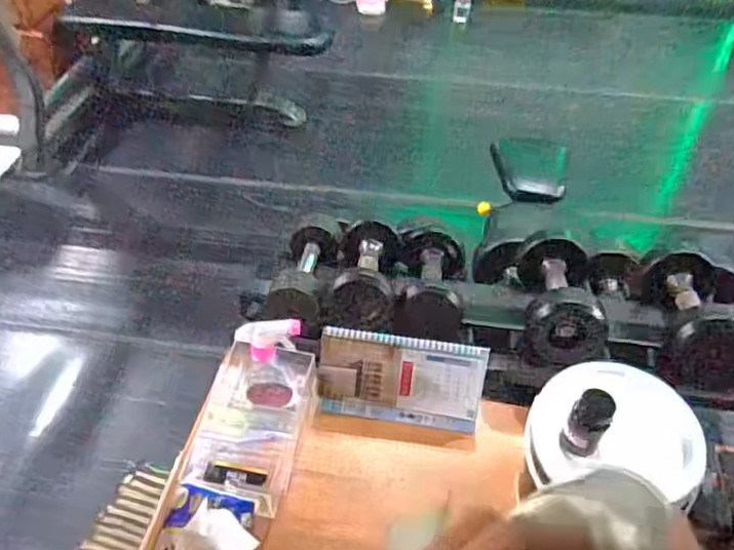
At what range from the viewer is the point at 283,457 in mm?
950

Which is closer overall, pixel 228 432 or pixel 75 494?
pixel 228 432

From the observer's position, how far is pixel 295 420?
3.158 ft

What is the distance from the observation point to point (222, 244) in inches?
98.65

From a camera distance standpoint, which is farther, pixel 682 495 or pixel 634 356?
pixel 634 356

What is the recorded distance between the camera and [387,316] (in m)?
1.01

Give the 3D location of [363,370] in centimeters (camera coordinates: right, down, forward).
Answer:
(-0.5, 14.8, 97.3)

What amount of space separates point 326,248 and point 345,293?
0.664 feet

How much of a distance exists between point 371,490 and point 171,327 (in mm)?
1531

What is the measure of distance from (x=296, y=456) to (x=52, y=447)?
4.788ft

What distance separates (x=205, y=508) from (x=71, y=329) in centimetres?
176.6

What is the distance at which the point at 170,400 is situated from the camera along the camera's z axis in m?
2.18

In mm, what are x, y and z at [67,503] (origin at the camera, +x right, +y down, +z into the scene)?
(-918, 700, 1931)

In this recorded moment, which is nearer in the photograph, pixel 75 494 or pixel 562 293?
pixel 562 293

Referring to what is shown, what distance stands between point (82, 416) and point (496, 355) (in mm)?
1644

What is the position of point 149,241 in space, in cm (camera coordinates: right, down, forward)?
(-84.9, -13.0, 246.0)

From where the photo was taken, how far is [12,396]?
2.16m

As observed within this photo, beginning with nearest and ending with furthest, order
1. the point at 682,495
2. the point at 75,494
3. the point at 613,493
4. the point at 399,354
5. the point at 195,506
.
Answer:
1. the point at 613,493
2. the point at 682,495
3. the point at 195,506
4. the point at 399,354
5. the point at 75,494

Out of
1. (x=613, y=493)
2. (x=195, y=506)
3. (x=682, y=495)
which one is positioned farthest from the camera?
(x=195, y=506)

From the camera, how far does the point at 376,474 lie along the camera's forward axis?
97.5cm

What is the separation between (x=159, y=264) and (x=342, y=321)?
5.261 feet

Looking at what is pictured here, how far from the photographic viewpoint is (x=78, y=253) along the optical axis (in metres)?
2.41

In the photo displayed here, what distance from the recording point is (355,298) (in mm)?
1010
